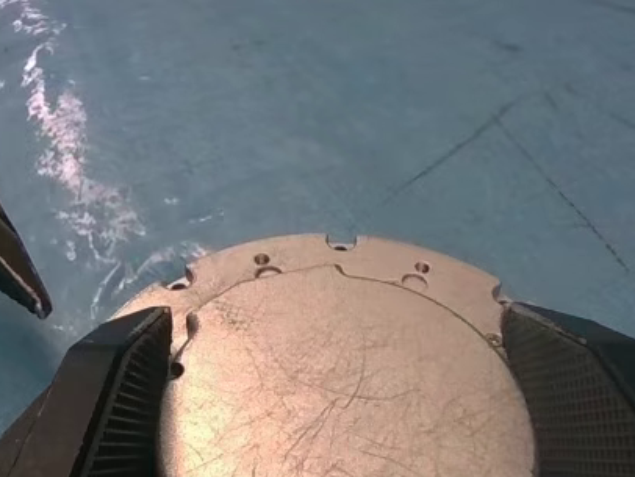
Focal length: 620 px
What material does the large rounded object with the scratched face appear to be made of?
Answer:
It appears to be made of metal.
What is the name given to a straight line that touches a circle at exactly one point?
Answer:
A tangent
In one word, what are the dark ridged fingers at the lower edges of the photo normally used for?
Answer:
Gripping
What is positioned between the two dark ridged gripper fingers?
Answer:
A scratched, rounded metallic object with small holes and notches along its rim is between them.
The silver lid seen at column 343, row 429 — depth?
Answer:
8.8 centimetres
